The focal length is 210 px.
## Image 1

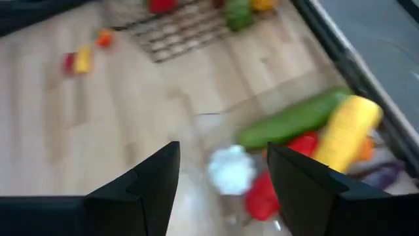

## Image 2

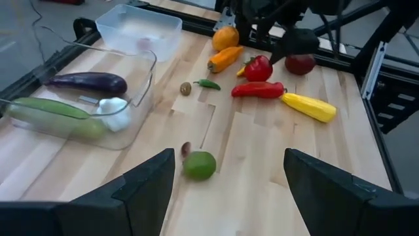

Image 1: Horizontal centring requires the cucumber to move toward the left.
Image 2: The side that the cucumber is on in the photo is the left.
